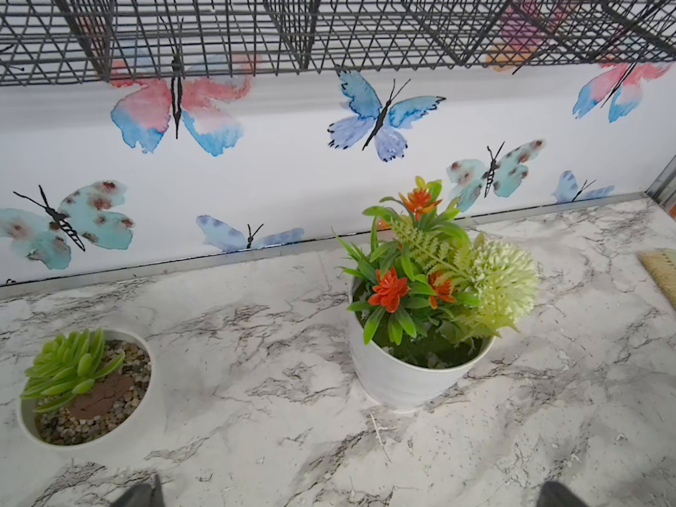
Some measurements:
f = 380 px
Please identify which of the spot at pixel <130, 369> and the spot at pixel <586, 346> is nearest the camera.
spot at pixel <130, 369>
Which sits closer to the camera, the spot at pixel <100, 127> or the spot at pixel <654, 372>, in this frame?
spot at pixel <100, 127>
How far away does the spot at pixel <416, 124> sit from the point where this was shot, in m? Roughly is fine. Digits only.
0.46
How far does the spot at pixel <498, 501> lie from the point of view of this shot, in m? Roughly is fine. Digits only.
0.34
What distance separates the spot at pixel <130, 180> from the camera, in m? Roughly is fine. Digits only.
0.41
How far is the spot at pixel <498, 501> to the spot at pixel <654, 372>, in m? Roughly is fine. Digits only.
0.26
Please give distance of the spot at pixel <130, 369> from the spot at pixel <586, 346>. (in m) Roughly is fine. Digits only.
0.49
